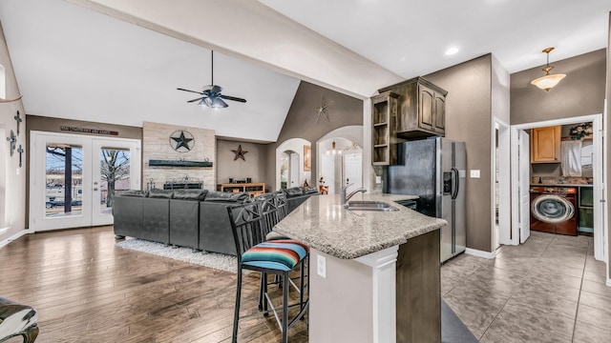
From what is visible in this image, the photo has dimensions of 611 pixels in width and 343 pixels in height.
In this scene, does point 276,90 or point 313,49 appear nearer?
point 313,49

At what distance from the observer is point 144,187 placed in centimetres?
631

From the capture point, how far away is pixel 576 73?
11.5ft

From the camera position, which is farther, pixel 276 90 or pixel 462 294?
pixel 276 90

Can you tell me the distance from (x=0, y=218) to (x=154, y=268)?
8.87ft

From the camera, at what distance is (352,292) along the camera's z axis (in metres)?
1.15

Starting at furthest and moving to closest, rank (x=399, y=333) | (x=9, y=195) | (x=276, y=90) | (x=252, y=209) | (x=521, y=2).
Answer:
1. (x=276, y=90)
2. (x=9, y=195)
3. (x=521, y=2)
4. (x=252, y=209)
5. (x=399, y=333)

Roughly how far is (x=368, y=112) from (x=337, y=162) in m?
4.85

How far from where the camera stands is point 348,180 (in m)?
8.41

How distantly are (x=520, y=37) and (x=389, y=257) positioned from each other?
3.71 meters

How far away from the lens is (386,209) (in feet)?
7.77

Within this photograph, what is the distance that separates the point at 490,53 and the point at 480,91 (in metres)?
0.53

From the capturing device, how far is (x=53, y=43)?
418 cm

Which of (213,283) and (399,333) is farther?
(213,283)

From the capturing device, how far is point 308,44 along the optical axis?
9.50ft

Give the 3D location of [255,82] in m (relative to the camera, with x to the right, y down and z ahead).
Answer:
(-1.34, -2.39, 6.51)

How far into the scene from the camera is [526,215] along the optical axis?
4.33 m

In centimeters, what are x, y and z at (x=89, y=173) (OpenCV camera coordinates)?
(-516, 6, 580)

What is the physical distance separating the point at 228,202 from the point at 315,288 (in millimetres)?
2547

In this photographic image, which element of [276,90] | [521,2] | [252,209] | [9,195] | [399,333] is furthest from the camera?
[276,90]

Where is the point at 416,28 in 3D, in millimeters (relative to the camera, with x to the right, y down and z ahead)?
(1304, -1684, 2850)

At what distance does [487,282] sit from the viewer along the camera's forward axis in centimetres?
272

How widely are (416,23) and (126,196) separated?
534 cm
